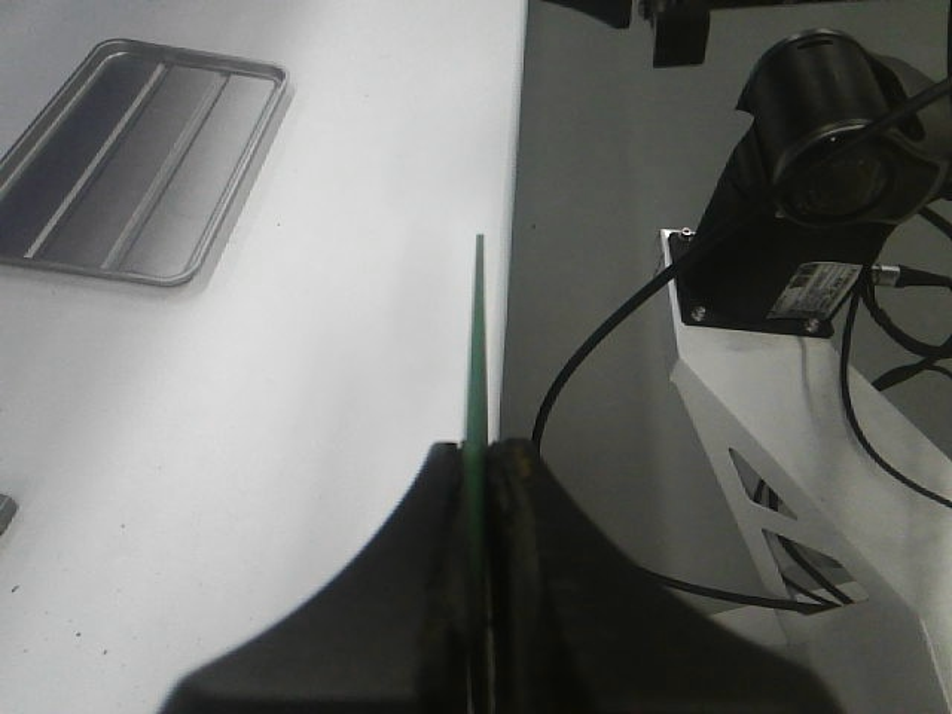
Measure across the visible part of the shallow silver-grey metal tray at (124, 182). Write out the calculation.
Actual size ≈ 14.8 cm
Edge pixels: (17, 142), (247, 181)
Apparent size = √((247 - 17)² + (181 - 142)²) = 233 px
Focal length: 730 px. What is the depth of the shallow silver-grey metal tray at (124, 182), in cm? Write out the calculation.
Depth = focal length × actual size / apparent size = 730 × 14.8 / 233 = 46.4 cm
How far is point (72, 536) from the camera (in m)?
0.330
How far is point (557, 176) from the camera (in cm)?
166.6
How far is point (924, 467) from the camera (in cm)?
41.3
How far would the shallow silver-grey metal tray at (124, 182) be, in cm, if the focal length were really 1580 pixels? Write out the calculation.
Depth = focal length × actual size / apparent size = 1580 × 14.8 / 233 = 100.4 cm
